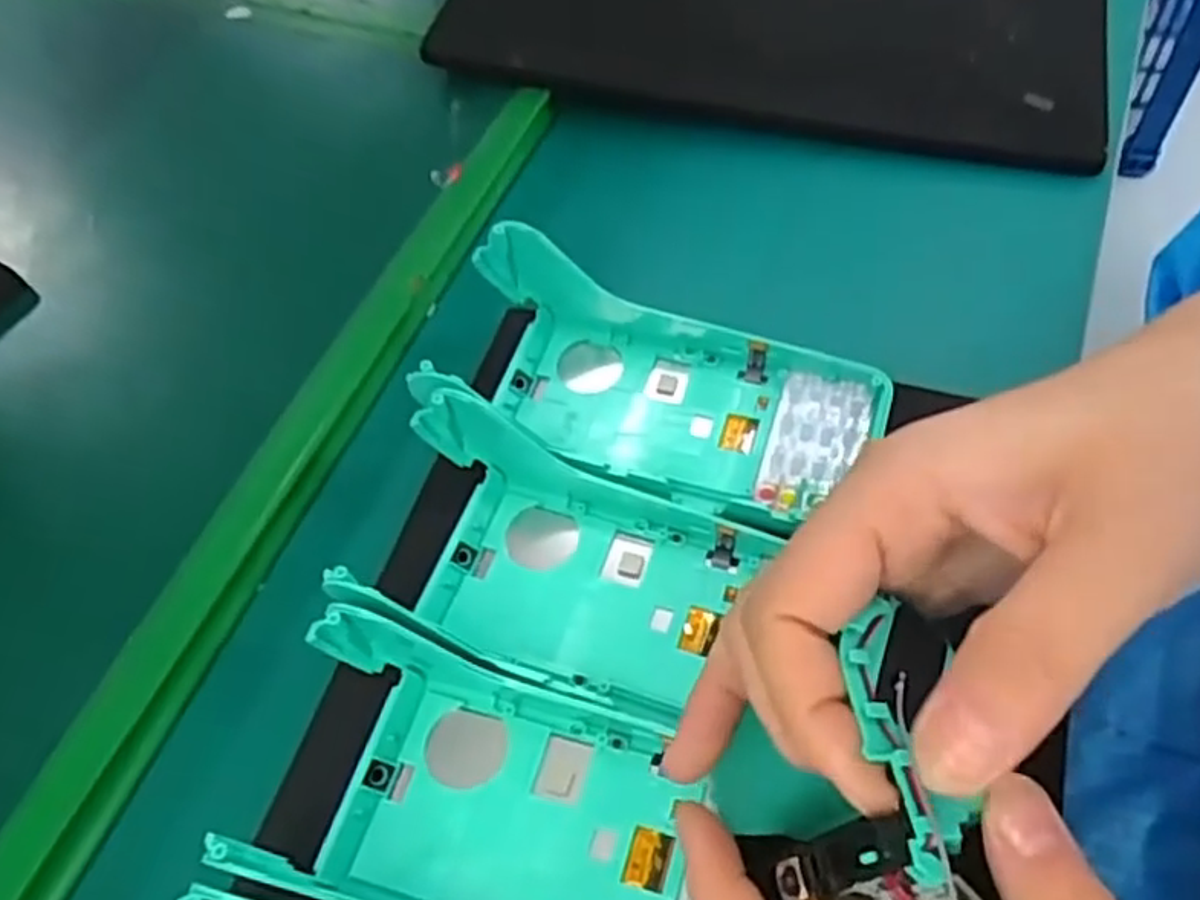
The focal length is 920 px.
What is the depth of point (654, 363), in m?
0.33
